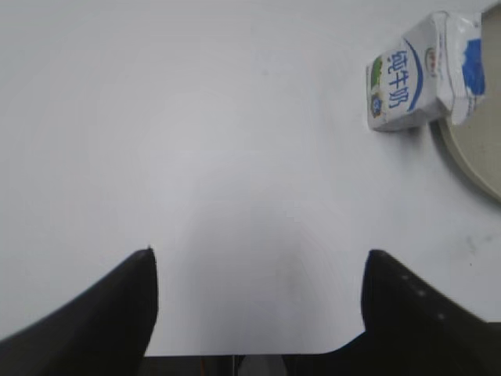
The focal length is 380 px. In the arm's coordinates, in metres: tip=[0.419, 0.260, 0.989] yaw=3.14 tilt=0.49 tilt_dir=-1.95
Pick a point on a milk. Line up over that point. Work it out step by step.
Milk: at (423, 72)
Going straight down, the gripper lands at: (207, 237)
Offset right in the picture ≈ 0.147 m
Offset up in the picture ≈ 0.123 m
Picture right, in the arm's axes = (cos(yaw), sin(yaw)) = (cos(3.14), sin(3.14)) = (-1.000, 0.002)
Picture up, in the arm's axes = (-sin(yaw), cos(yaw)) = (-0.002, -1.000)
Move = offset right * picture right + offset up * picture up = 0.147 * (-1.000, 0.002) + 0.123 * (-0.002, -1.000) = (-0.147, -0.123) m
Goal = tip + move = (0.419, 0.260) + (-0.147, -0.123) = (0.272, 0.137) m
Length of the move = sqrt((-0.147)^2 + (-0.123)^2) = 0.192 m
Lined up before the move (within 0.02 m)? 0.192 >= 0.02, so no
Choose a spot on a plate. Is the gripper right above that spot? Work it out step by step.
Plate: at (473, 160)
Going straight down, the gripper lands at: (207, 237)
Offset right in the picture ≈ 0.241 m
Offset up in the picture ≈ 0.070 m
Picture right, in the arm's axes = (cos(yaw), sin(yaw)) = (cos(3.14), sin(3.14)) = (-1.000, 0.002)
Picture up, in the arm's axes = (-sin(yaw), cos(yaw)) = (-0.002, -1.000)
Move = offset right * picture right + offset up * picture up = 0.241 * (-1.000, 0.002) + 0.070 * (-0.002, -1.000) = (-0.241, -0.070) m
Goal = tip + move = (0.419, 0.260) + (-0.241, -0.070) = (0.178, 0.190) m
Length of the move = sqrt((-0.241)^2 + (-0.070)^2) = 0.251 m
Lined up (within 0.02 m)? 0.251 >= 0.02, so no
